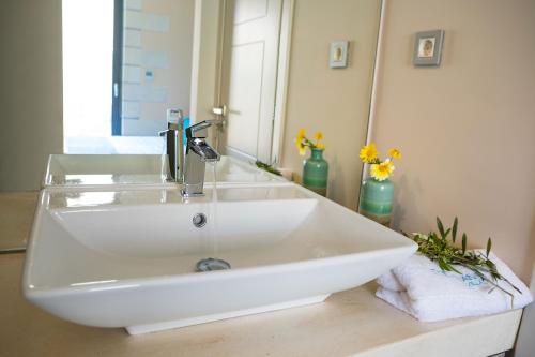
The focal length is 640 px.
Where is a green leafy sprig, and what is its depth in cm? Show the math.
Position in the image: (459, 255)
Edges: (403, 233), (521, 292)
Size in pixels = sqrt((521 - 403)^2 + (292 - 233)^2) = 132 px
True size: about 24.3 cm
Distance = focal length * true size / size in pixels = 640 * 24.3 / 132 = 117.8 cm
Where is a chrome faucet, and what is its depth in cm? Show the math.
Position in the image: (197, 159)
Edges: (190, 196), (202, 121)
Size in pixels = sqrt((202 - 190)^2 + (196 - 121)^2) = 76 px
True size: about 15.2 cm
Distance = focal length * true size / size in pixels = 640 * 15.2 / 76 = 128.0 cm
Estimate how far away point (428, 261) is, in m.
1.164
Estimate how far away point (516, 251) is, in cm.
119.1
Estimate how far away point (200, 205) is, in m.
1.234
